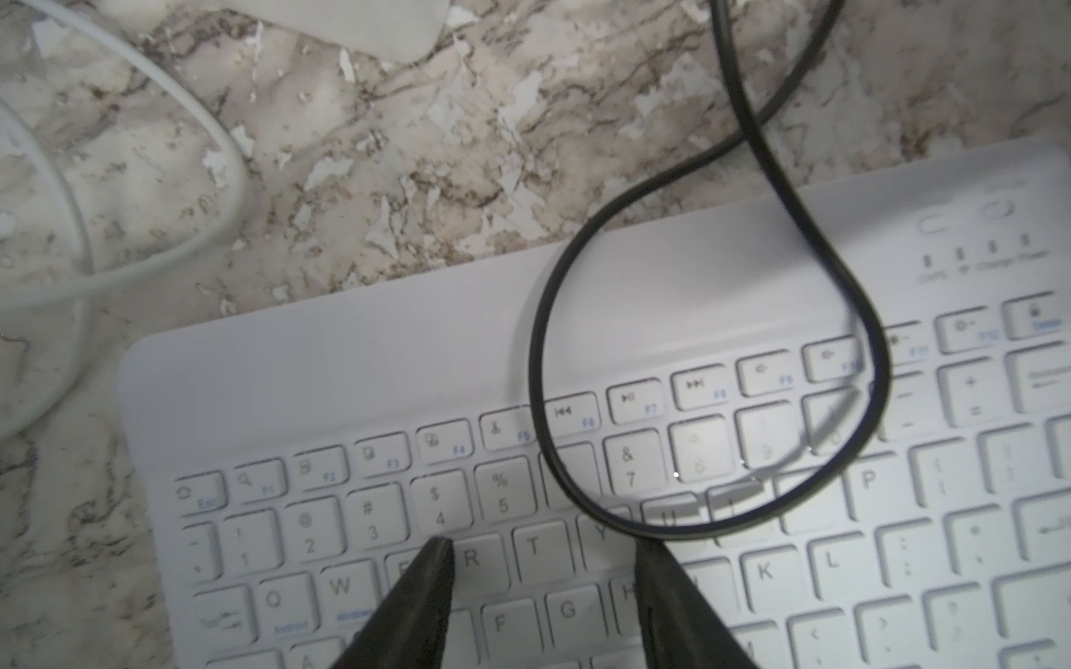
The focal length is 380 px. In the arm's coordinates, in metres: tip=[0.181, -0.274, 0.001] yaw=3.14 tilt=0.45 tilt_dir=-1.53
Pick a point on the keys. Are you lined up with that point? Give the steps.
Keys: pixel (533, 548)
Spot straight below the gripper: (541, 552)
Gap right in the picture ≈ -0.002 m
Gap up in the picture ≈ 0.004 m
Picture right, in the arm's axes = (cos(yaw), sin(yaw)) = (cos(3.14), sin(3.14)) = (-1.000, 0.002)
Picture up, in the arm's axes = (-sin(yaw), cos(yaw)) = (-0.002, -1.000)
Move = gap right × picture right + gap up × picture up = -0.002 × (-1.000, 0.002) + 0.004 × (-0.002, -1.000) = (0.002, -0.004) m
Target = tip + move = (0.181, -0.274) + (0.002, -0.004) = (0.183, -0.278) m
Length of the move = √(0.002² + (-0.004)²) = 0.004 m
Lined up (within 0.02 m)? 0.004 < 0.02, so yes
